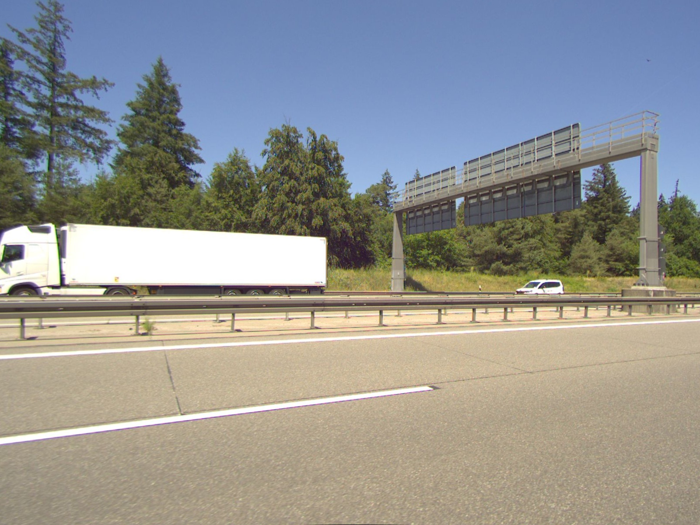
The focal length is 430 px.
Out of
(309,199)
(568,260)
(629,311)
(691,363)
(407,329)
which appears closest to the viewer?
(691,363)

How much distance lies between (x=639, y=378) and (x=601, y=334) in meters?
4.78

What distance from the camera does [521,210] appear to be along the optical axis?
87.5 feet

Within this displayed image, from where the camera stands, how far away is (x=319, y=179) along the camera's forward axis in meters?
52.9

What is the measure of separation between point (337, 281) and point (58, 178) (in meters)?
39.1

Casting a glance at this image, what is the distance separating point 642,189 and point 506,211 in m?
9.08

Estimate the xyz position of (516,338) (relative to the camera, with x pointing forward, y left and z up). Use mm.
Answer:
(9412, -3682, -1619)

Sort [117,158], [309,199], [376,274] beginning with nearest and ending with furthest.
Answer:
[376,274] → [309,199] → [117,158]

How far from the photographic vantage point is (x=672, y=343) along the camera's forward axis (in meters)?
9.46

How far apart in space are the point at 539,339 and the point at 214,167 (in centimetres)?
4880

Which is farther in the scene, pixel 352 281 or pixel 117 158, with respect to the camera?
pixel 117 158

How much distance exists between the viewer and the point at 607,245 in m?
74.4

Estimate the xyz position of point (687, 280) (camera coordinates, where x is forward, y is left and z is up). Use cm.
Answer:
(6015, -4804, -239)

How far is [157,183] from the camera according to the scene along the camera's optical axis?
49.3 meters

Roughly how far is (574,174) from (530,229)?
46.6m

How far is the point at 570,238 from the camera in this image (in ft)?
247

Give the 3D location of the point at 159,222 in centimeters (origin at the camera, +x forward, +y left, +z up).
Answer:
(4747, 2079, 423)

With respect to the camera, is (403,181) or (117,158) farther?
(117,158)

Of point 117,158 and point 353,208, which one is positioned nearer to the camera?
point 353,208

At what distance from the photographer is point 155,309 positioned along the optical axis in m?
9.21

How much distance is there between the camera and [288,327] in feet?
34.9

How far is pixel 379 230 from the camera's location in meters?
69.7

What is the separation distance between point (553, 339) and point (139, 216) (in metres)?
46.1
